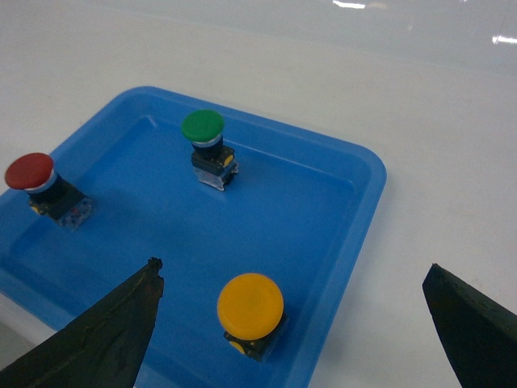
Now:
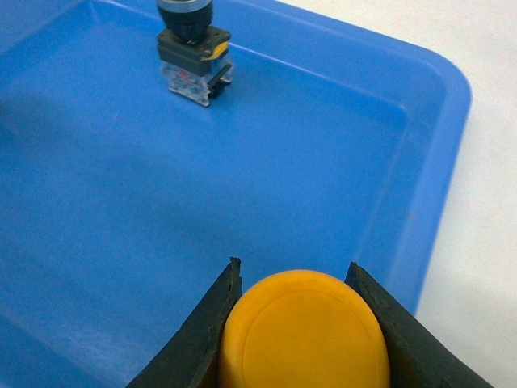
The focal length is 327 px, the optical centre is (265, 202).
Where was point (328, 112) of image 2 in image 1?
[301, 188]
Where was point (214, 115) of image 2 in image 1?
[228, 196]
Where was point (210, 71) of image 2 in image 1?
[223, 171]
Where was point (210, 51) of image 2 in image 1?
[222, 163]
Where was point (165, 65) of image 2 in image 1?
[196, 168]
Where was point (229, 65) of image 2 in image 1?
[236, 164]
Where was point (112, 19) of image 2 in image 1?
[160, 131]
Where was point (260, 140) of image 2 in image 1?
[257, 211]
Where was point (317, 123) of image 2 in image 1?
[294, 196]
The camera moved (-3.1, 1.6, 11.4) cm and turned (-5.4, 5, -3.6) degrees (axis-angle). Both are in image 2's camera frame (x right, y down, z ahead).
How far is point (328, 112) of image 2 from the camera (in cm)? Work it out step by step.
In image 1: (301, 188)
Lens distortion: small
Corrected for the turn = (301, 188) rotated by (5.4, -5, 3.6) degrees = (274, 158)
Shift in x = 274 − 328 = -54 px
Pixels from centre = 274 − 265 = 9 px
Depth = (focal length × move right − pixels from centre × move ahead) ÷ shift = (327 × (-3.1) − 9 × 11.4) ÷ (-54) = (-1013.7 − 102.6) ÷ (-54) = -1116.3 ÷ (-54) = 20.7 cm
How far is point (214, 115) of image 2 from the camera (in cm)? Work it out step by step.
In image 1: (228, 196)
Lens distortion: small
Corrected for the turn = (228, 196) rotated by (5.4, -5, 3.6) degrees = (200, 161)
Shift in y = 161 − 115 = 46 px
Pixels from centre = 161 − 202 = -41 px
Depth = (focal length × move down − pixels from centre × move ahead) ÷ shift = (327 × 1.6 − (-41) × 11.4) ÷ 46 = (523.2 − (-467.4)) ÷ 46 = 990.6 ÷ 46 = 21.5 cm
